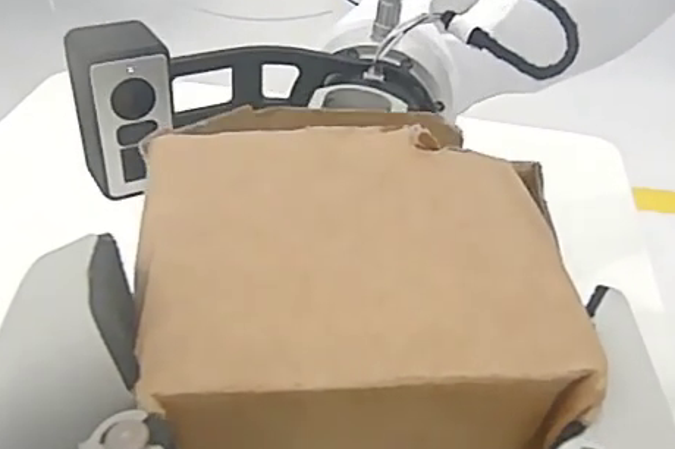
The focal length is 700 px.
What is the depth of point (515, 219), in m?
0.123
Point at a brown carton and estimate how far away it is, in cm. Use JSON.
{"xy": [371, 339], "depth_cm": 10.7}
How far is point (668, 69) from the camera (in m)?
2.264
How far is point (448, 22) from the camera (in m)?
0.314
